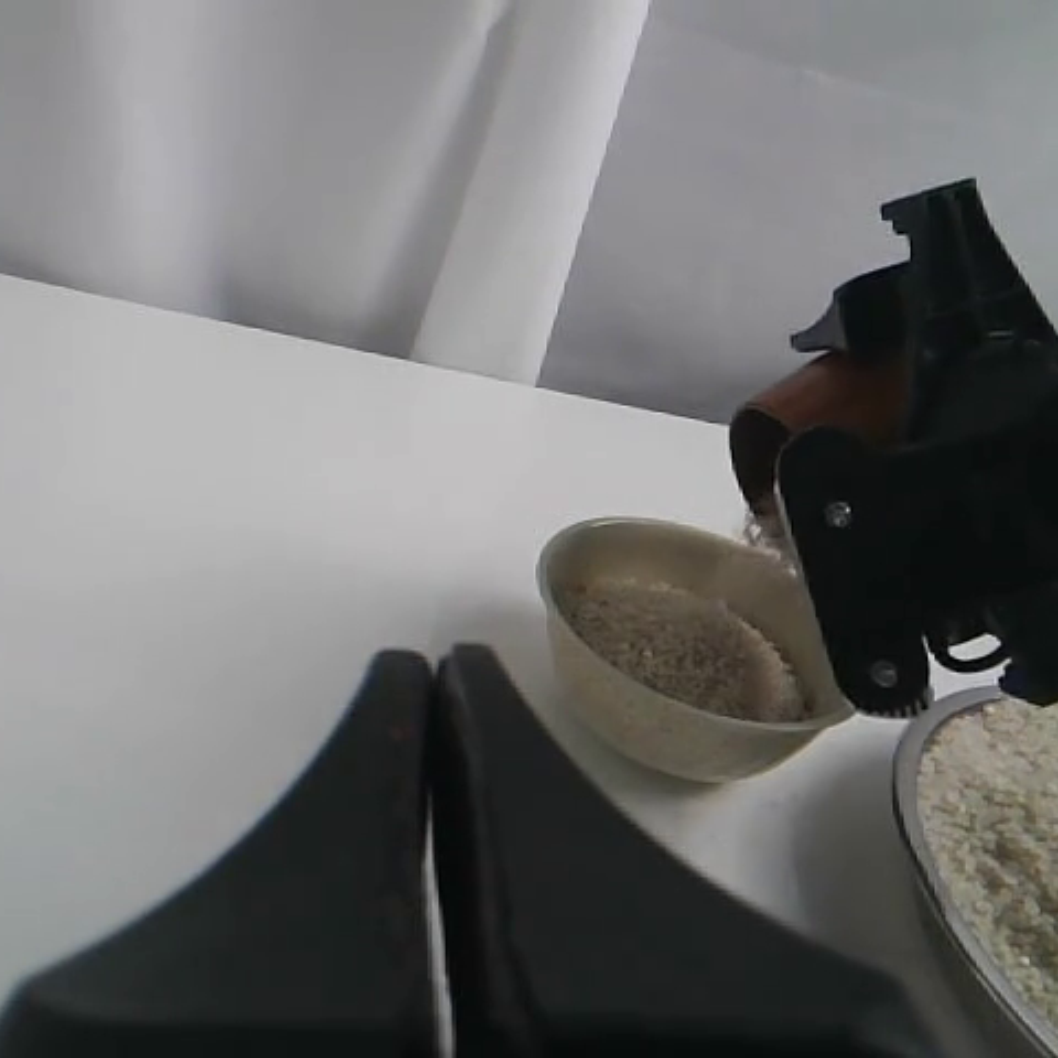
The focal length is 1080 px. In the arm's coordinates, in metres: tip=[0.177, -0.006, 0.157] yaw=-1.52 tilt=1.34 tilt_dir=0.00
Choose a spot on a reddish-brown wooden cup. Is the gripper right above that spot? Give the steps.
Reddish-brown wooden cup: pixel (796, 411)
Going straight down, the gripper lands: below the image
Error right in the image ≈ 0.122 m
Error up in the image ≈ 0.200 m
Image right, in the arm's axes = (cos(yaw), sin(yaw)) = (cos(-1.52), sin(-1.52)) = (0.051, -0.999)
Image up, in the arm's axes = (-sin(yaw), cos(yaw)) = (0.999, 0.051)
Move = error right × image right + error up × image up = 0.122 × (0.051, -0.999) + 0.200 × (0.999, 0.051) = (0.206, -0.112) m
New position = tip + move = (0.177, -0.006) + (0.206, -0.112) = (0.383, -0.118) m
Distance to move = √(0.206² + (-0.112)²) = 0.234 m
Lined up (within 0.02 m)? 0.234 ≥ 0.02, so no
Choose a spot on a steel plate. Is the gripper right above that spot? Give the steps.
Steel plate: pixel (933, 847)
Going straight down, the gripper lands: below the image
Error right in the image ≈ 0.197 m
Error up in the image ≈ 0.139 m
Image right, in the arm's axes = (cos(yaw), sin(yaw)) = (cos(-1.52), sin(-1.52)) = (0.051, -0.999)
Image up, in the arm's axes = (-sin(yaw), cos(yaw)) = (0.999, 0.051)
Move = error right × image right + error up × image up = 0.197 × (0.051, -0.999) + 0.139 × (0.999, 0.051) = (0.149, -0.190) m
New position = tip + move = (0.177, -0.006) + (0.149, -0.190) = (0.326, -0.196) m
Distance to move = √(0.149² + (-0.190)²) = 0.241 m
Lined up (within 0.02 m)? 0.241 ≥ 0.02, so no
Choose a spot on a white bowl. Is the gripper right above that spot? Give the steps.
White bowl: pixel (660, 730)
Going straight down, the gripper lands: below the image
Error right in the image ≈ 0.117 m
Error up in the image ≈ 0.176 m
Image right, in the arm's axes = (cos(yaw), sin(yaw)) = (cos(-1.52), sin(-1.52)) = (0.051, -0.999)
Image up, in the arm's axes = (-sin(yaw), cos(yaw)) = (0.999, 0.051)
Move = error right × image right + error up × image up = 0.117 × (0.051, -0.999) + 0.176 × (0.999, 0.051) = (0.182, -0.108) m
New position = tip + move = (0.177, -0.006) + (0.182, -0.108) = (0.359, -0.114) m
Distance to move = √(0.182² + (-0.108)²) = 0.212 m
Lined up (within 0.02 m)? 0.212 ≥ 0.02, so no
